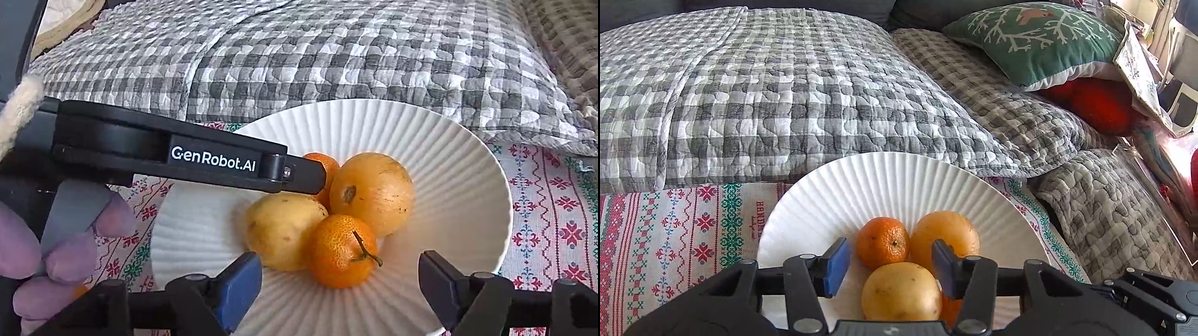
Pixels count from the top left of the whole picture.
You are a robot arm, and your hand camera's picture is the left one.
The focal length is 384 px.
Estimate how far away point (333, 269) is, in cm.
18.8
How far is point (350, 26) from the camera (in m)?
0.377
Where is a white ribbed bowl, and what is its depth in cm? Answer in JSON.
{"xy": [451, 150], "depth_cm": 24.3}
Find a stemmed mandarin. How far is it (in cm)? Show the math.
Pixel: (343, 250)
Edges: (321, 221), (361, 283)
Apparent span = sqrt((361 - 321)^2 + (283 - 221)^2) = 74 px
Real span ≈ 3.9 cm
Depth = focal length * real span / apparent span = 384 * 3.9 / 74 = 20.2 cm
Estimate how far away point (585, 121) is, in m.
0.249
